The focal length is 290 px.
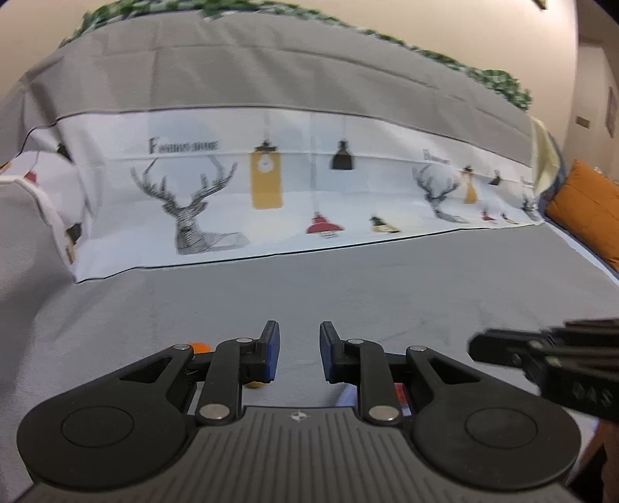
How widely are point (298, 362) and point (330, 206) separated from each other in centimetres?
37.1

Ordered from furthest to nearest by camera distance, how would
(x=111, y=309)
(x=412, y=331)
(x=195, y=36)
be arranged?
(x=195, y=36)
(x=412, y=331)
(x=111, y=309)

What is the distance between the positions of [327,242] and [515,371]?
0.39m

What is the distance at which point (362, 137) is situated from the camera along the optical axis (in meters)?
0.58

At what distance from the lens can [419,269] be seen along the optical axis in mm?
486

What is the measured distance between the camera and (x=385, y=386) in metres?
0.07

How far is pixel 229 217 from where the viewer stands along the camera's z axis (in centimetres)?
50.7

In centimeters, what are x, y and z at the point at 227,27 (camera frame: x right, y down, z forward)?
(-14.2, -44.4, 40.7)

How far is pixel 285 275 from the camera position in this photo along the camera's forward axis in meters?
0.43

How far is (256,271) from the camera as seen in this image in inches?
16.67

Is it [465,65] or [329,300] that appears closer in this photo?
[329,300]

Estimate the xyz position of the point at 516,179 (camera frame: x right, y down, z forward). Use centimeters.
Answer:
(81.3, -30.2, 83.7)

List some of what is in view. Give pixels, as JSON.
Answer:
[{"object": "orange cushion", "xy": [584, 209]}]

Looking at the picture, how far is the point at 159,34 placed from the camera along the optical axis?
364 millimetres

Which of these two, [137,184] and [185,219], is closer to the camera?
[137,184]

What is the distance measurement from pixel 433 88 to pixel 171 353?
2.654 ft

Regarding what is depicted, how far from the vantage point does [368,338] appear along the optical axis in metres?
0.34

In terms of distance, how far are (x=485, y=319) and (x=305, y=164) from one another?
43.7cm
